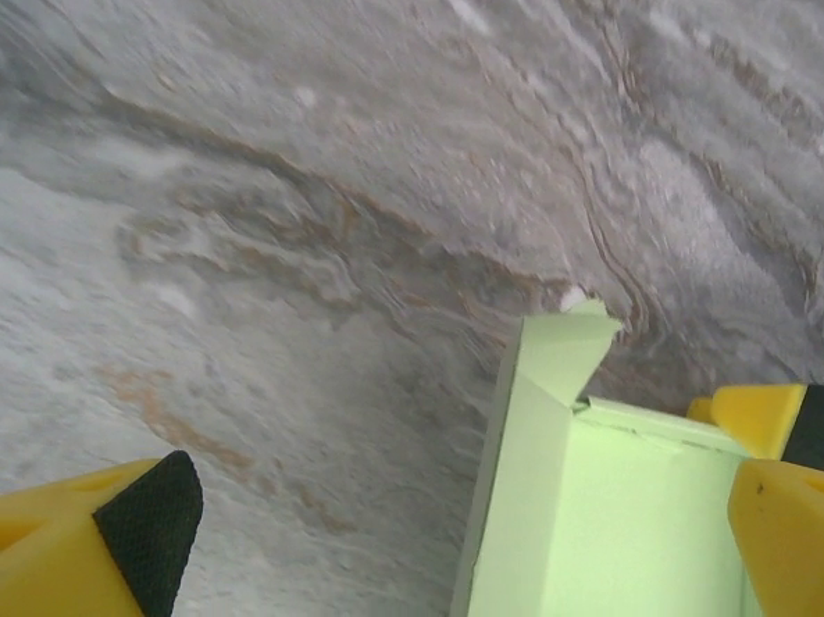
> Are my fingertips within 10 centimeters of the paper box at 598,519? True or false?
false
